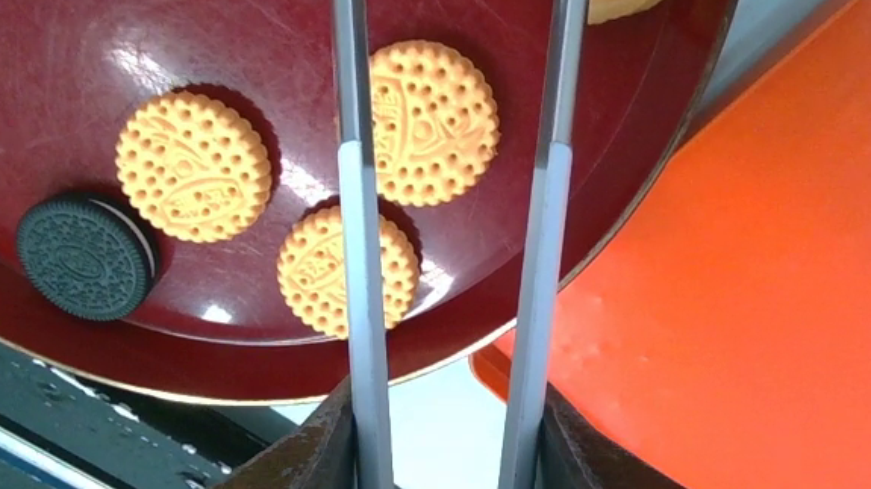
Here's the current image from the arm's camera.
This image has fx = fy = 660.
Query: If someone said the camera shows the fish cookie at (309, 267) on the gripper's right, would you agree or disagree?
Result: disagree
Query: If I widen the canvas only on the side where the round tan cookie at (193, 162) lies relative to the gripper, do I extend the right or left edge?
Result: left
